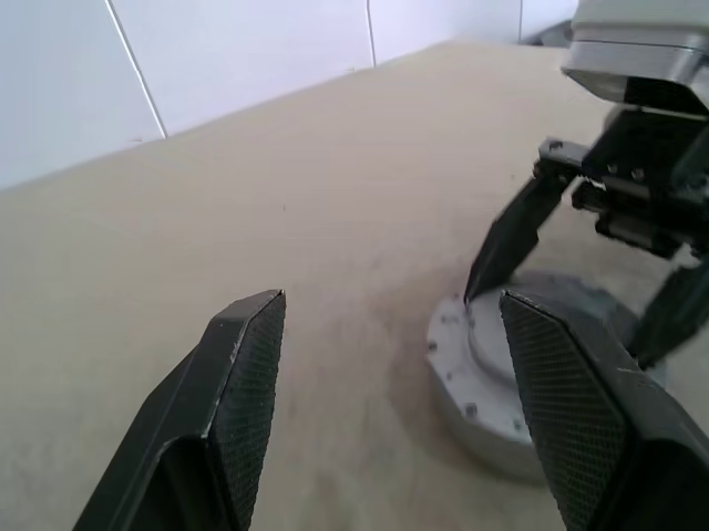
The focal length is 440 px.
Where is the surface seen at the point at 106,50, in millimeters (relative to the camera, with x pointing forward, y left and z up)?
(508, 295, 260)

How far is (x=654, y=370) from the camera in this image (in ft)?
0.521

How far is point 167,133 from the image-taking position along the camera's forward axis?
0.576 m

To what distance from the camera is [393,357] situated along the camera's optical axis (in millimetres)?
213

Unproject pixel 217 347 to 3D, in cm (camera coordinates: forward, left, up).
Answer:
(7.1, 2.2, -1.3)

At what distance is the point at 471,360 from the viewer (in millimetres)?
176

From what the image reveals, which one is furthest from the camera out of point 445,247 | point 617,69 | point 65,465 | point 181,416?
point 445,247

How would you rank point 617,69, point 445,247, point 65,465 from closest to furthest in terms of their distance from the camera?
point 617,69, point 65,465, point 445,247

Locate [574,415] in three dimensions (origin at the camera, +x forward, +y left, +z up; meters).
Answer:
(0.070, -0.036, -0.024)

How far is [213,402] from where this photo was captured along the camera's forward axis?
62 millimetres

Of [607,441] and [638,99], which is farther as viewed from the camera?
[638,99]

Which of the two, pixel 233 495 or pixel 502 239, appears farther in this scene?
pixel 502 239

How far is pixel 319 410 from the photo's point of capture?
0.632 ft

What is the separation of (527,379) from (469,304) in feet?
0.356

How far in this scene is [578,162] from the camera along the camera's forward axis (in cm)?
18.5

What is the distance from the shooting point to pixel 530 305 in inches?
3.54

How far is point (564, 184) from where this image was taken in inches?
7.92

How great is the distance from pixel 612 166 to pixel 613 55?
47mm

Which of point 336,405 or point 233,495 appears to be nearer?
point 233,495

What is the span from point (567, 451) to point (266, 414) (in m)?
0.055

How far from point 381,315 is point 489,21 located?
80.3cm

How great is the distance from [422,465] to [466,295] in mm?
77

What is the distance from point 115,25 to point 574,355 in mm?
613
